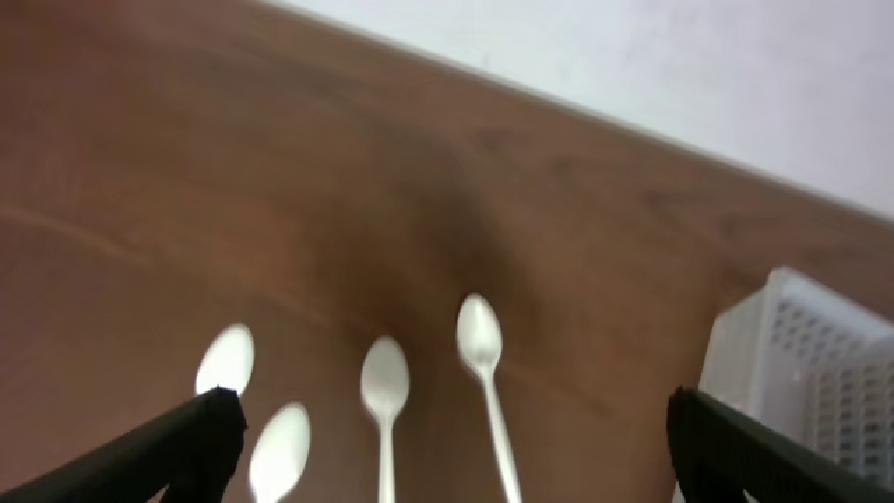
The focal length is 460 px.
**Question:** The white basket at 796,333 sits toward which compass direction, east or west, if this photo was taken with the camera level and looking south?
A. west
B. east
**Answer:** A

**Question:** If someone looks at this photo as it is, which side, right or left, should they search for the white basket at 796,333?
A. left
B. right
**Answer:** B

